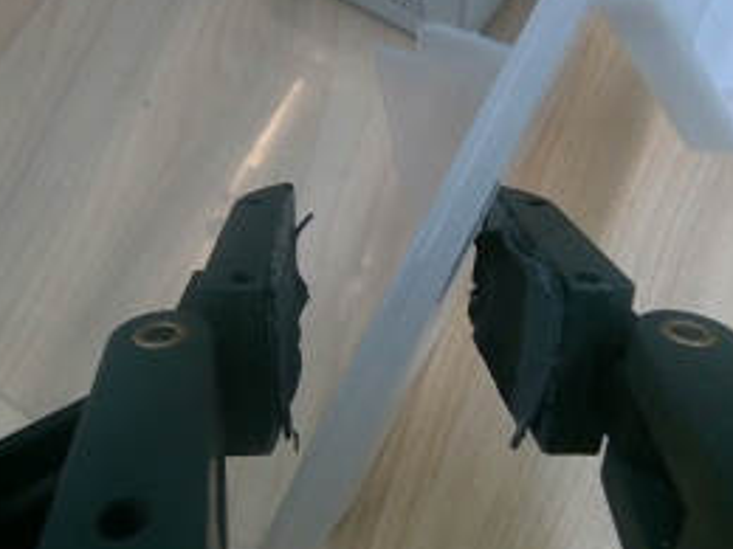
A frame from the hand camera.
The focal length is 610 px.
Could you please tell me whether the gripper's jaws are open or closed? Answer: Open
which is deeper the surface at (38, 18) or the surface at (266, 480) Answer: surface at (38, 18)
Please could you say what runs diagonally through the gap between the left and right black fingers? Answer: A translucent plastic strip or edge
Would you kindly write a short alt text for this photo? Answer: Two black gripper fingers hover over a wood-grain surface with translucent plastic between them.
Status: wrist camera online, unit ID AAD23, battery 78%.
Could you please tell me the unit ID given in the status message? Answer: AAD23
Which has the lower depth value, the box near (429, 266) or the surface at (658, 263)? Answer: box near (429, 266)
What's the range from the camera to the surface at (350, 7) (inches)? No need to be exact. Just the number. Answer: 8
